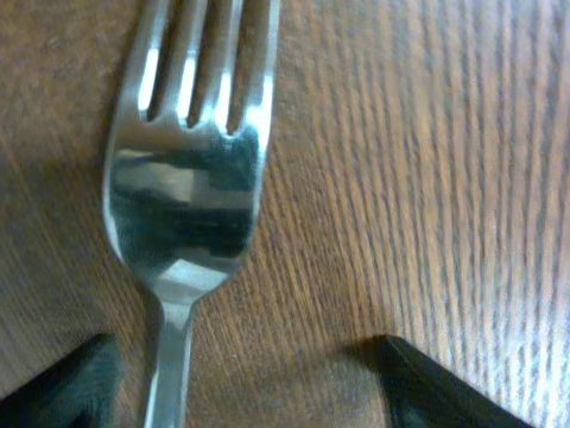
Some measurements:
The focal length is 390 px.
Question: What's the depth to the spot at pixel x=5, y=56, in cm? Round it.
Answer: 7 centimetres

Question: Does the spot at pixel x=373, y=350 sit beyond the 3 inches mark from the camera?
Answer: yes

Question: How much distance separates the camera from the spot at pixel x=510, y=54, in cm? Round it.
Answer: 8 centimetres

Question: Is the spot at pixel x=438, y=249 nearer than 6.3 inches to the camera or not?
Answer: yes

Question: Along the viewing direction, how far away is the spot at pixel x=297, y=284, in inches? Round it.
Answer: 4 inches

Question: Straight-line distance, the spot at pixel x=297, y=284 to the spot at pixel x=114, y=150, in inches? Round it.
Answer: 2 inches

